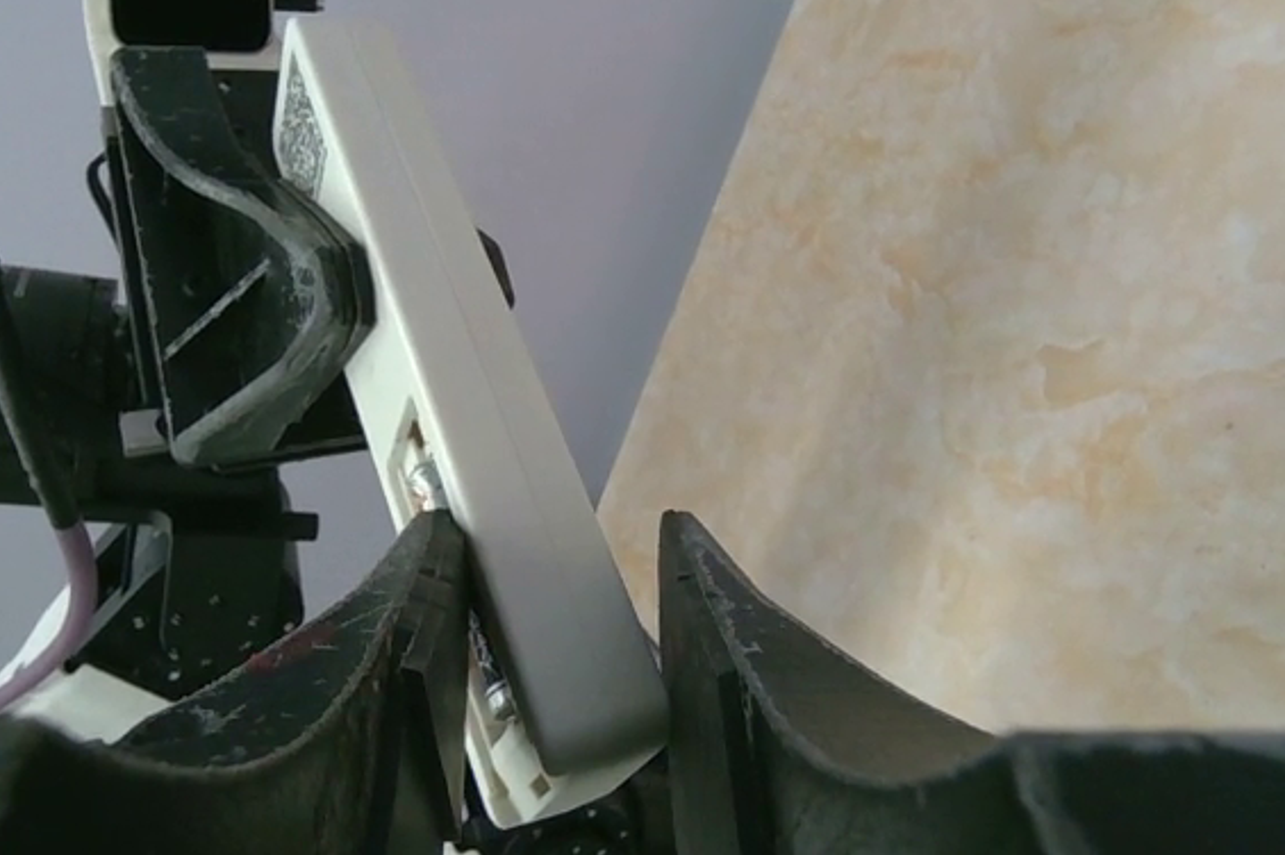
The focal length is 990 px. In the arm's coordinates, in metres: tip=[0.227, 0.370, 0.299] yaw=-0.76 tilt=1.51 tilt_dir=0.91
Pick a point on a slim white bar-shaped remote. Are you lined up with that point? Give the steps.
Slim white bar-shaped remote: pixel (449, 396)
Where the gripper would land if lowered vertically: (568, 528)
Error right in the image ≈ 0.001 m
Error up in the image ≈ 0.016 m
Image right, in the arm's axes = (cos(yaw), sin(yaw)) = (cos(-0.76), sin(-0.76)) = (0.725, -0.689)
Image up, in the arm's axes = (-sin(yaw), cos(yaw)) = (0.689, 0.725)
Move = error right × image right + error up × image up = 0.001 × (0.725, -0.689) + 0.016 × (0.689, 0.725) = (0.012, 0.011) m
New position = tip + move = (0.227, 0.370) + (0.012, 0.011) = (0.239, 0.381) m
Distance to move = √(0.012² + 0.011²) = 0.016 m
Lined up (within 0.02 m)? 0.016 < 0.02, so yes
